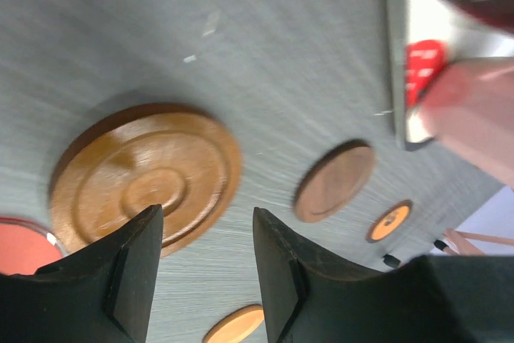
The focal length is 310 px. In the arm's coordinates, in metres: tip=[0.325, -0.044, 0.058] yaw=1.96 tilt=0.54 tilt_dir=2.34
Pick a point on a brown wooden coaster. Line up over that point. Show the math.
Brown wooden coaster: at (155, 155)
Spot straight below the gripper: (175, 170)
Offset right in the picture ≈ -0.010 m
Offset up in the picture ≈ 0.015 m
Picture right, in the arm's axes = (cos(yaw), sin(yaw)) = (cos(1.96), sin(1.96)) = (-0.379, 0.925)
Picture up, in the arm's axes = (-sin(yaw), cos(yaw)) = (-0.925, -0.379)
Move = offset right × picture right + offset up × picture up = -0.010 × (-0.379, 0.925) + 0.015 × (-0.925, -0.379) = (-0.010, -0.015) m
New position = tip + move = (0.325, -0.044) + (-0.010, -0.015) = (0.315, -0.059) m
Distance to move = √((-0.010)² + (-0.015)²) = 0.018 m
Lined up already (within 0.02 m)? 0.018 < 0.02, so yes
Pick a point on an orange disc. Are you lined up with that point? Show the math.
Orange disc: at (395, 216)
Spot straight below the gripper: (175, 170)
Offset right in the picture ≈ 0.324 m
Offset up in the picture ≈ -0.210 m
Picture right, in the arm's axes = (cos(yaw), sin(yaw)) = (cos(1.96), sin(1.96)) = (-0.379, 0.925)
Picture up, in the arm's axes = (-sin(yaw), cos(yaw)) = (-0.925, -0.379)
Move = offset right × picture right + offset up × picture up = 0.324 × (-0.379, 0.925) + (-0.210) × (-0.925, -0.379) = (0.071, 0.379) m
New position = tip + move = (0.325, -0.044) + (0.071, 0.379) = (0.396, 0.335) m
Distance to move = √(0.071² + 0.379²) = 0.386 m
Lined up (within 0.02 m)? 0.386 ≥ 0.02, so no
